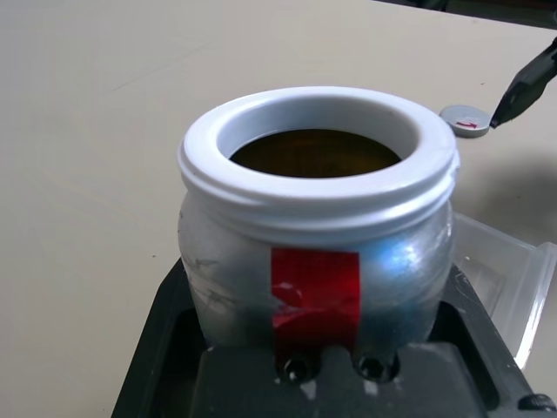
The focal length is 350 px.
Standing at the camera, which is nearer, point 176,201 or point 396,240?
point 396,240

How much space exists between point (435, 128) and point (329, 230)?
0.115 ft

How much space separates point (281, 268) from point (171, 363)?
1.31 inches

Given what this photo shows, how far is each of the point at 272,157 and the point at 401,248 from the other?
44 millimetres

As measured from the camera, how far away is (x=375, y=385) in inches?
2.22

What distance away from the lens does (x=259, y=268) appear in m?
0.063

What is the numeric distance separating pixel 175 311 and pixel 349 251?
44 mm

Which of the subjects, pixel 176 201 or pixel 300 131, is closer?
pixel 300 131

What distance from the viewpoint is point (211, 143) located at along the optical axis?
70 mm

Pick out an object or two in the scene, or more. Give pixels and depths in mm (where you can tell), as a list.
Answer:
- grey cap [466,120]
- uncapped bottle [318,226]: 58 mm

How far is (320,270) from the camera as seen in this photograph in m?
0.061

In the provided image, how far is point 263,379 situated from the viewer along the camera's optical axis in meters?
0.058

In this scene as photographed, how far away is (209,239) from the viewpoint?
2.63 inches

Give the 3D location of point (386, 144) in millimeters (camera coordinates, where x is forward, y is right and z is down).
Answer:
(84, 26, -16)

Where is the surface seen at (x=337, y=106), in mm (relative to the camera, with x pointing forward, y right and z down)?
(87, 15, -26)

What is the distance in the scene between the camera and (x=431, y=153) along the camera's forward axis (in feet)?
0.212

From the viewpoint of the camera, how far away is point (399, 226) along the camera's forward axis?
0.060m

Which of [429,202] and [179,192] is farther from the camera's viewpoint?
[179,192]
